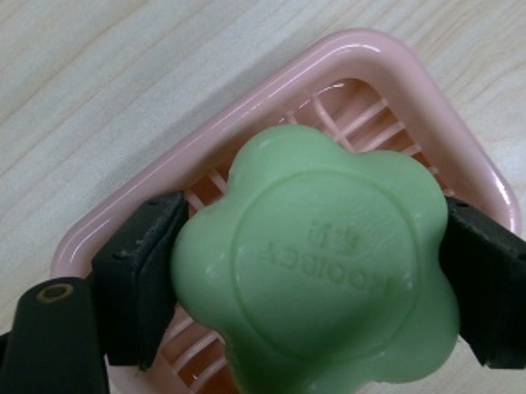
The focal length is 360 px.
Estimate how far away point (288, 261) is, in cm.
7.3
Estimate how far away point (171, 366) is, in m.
0.117
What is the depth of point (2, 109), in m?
0.128
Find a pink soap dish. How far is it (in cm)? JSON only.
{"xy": [354, 89], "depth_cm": 11.8}
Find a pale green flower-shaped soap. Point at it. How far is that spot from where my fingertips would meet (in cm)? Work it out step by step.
Where the fingertips would meet: pixel (301, 217), depth ~ 11.4 cm
Pale green flower-shaped soap: pixel (308, 276), depth ~ 7.3 cm
Forward = object depth - fingertip depth = 7.3 - 11.4 = -4.1 cm
Right of the fingertips ~ -0.2 cm
Down from the fingertips ~ 0.9 cm
Distance = sqrt(forward**2 + right**2 + down**2) = sqrt((-4.1)**2 + (-0.2)**2 + 0.9**2) = 4.2 cm
